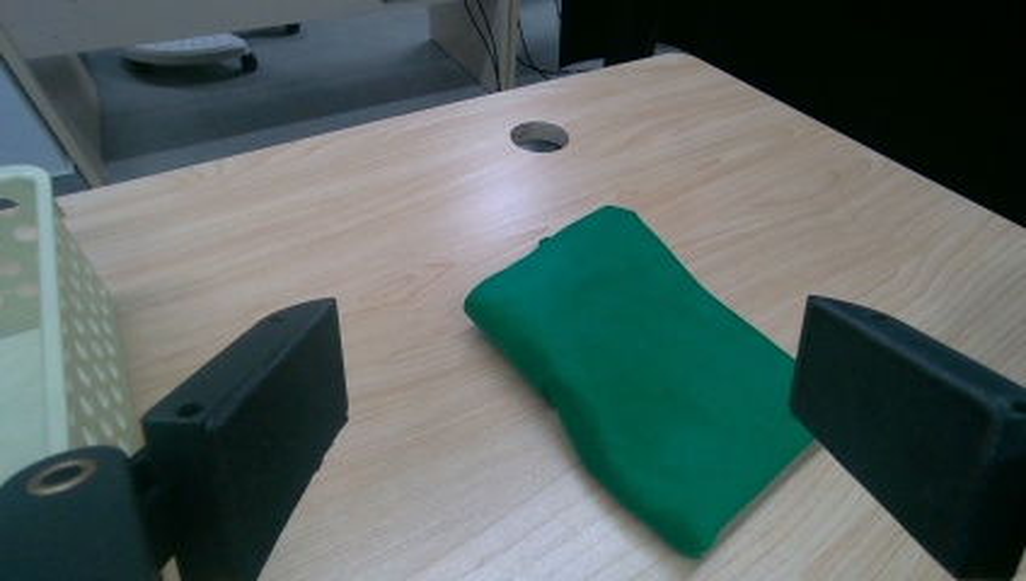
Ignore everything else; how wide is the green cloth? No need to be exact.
That'd be about 15 centimetres.
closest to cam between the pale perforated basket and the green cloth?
The pale perforated basket sits closer.
